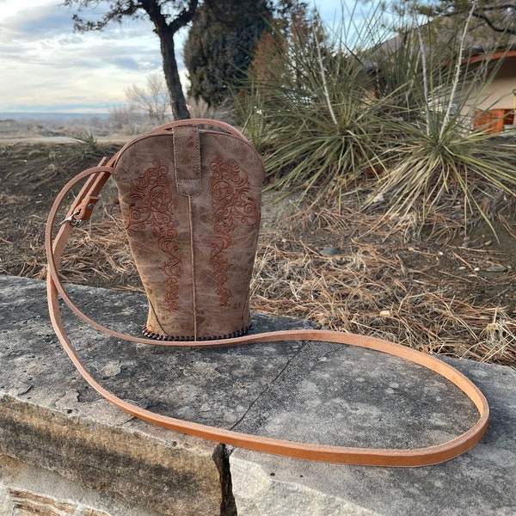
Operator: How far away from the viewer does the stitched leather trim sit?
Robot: 94.4 cm
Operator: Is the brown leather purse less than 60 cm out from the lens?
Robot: No
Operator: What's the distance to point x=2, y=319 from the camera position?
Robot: 105.6 cm
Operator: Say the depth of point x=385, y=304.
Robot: 124.3 cm
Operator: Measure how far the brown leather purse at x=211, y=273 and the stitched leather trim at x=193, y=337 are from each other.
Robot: 8.6 cm
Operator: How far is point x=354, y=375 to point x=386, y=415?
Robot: 8.8 cm
